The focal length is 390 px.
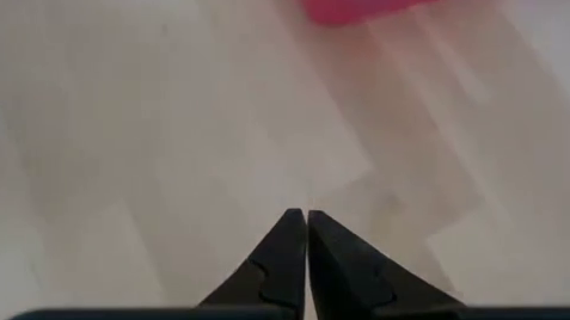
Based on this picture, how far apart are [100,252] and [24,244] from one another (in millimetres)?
43

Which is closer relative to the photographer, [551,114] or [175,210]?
[175,210]

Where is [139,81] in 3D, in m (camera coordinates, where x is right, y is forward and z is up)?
(-0.092, 0.241, 0.049)

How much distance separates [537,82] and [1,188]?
33.6cm

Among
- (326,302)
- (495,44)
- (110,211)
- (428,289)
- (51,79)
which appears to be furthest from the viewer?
(495,44)

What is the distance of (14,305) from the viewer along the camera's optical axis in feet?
0.645

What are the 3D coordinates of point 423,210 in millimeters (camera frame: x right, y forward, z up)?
(79, 226, -29)

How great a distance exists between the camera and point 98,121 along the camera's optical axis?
0.231 metres

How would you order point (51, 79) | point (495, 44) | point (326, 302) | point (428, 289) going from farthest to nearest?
1. point (495, 44)
2. point (51, 79)
3. point (326, 302)
4. point (428, 289)

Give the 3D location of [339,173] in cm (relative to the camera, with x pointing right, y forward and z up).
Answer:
(3.2, 23.0, -0.8)

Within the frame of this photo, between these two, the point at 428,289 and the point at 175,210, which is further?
the point at 175,210

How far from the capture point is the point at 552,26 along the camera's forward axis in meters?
0.271

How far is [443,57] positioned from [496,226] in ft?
0.367

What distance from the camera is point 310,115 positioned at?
0.241m

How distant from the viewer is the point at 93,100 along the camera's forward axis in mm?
235

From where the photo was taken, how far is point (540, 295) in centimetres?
21.4

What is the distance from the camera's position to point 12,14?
251mm

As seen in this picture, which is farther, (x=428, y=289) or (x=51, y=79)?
(x=51, y=79)

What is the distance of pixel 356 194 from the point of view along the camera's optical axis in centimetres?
22.6

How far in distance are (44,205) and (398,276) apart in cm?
21.3

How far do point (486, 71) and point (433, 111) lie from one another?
0.050 metres

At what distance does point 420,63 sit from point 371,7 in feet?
0.159

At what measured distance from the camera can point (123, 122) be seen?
23.2 cm
